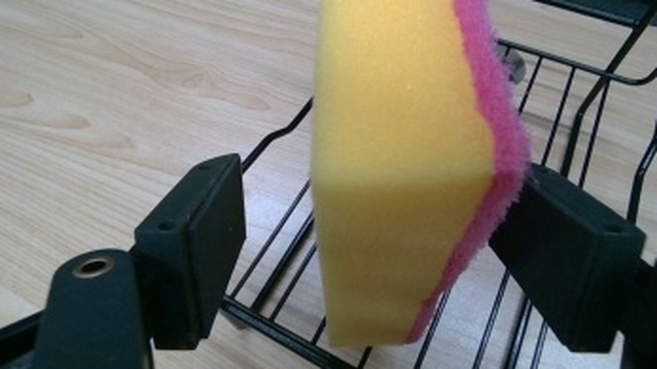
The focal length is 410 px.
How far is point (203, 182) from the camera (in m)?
0.087
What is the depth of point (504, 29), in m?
0.289
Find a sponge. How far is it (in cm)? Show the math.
Position in the image: (402, 161)
Opposite edges: (313, 145), (529, 145)
Apparent span = 529 - 313 = 216 px
Real span ~ 2.9 cm
Distance = focal length * real span / apparent span = 410 * 2.9 / 216 = 5.5 cm
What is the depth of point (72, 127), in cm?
25.0
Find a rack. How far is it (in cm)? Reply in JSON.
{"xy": [587, 105], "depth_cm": 23.2}
